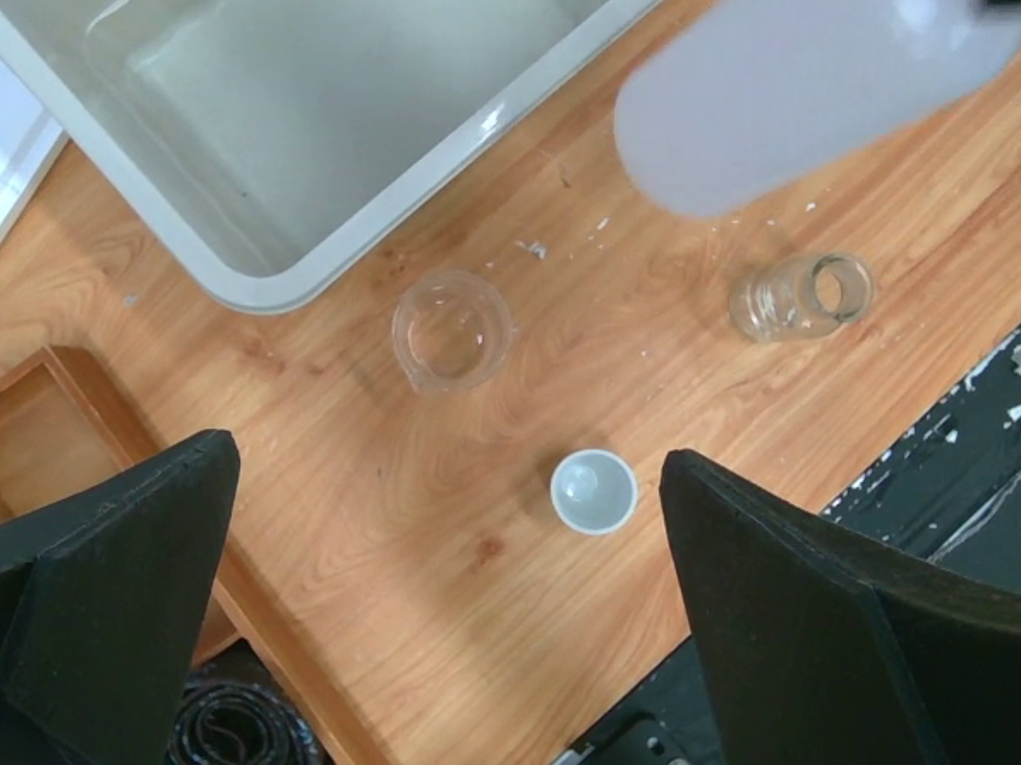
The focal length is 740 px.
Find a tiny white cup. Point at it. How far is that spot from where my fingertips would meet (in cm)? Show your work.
Where the fingertips would meet: pixel (445, 453), depth ≈ 14.9 cm
Tiny white cup: pixel (594, 482), depth ≈ 40.2 cm
Forward = object depth - fingertip depth = 40.2 - 14.9 = 25.3 cm
Right of the fingertips ≈ 8.0 cm
Down from the fingertips ≈ 4.8 cm
Total distance = √(forward² + right² + down²) = √(25.3² + 8.0² + 4.8²) = 27.0 cm
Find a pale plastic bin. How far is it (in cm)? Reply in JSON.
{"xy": [277, 79], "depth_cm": 42.0}
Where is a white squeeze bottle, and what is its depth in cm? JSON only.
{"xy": [851, 36], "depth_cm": 17.3}
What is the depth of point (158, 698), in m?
0.11
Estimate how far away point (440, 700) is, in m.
0.42
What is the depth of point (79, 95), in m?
0.28
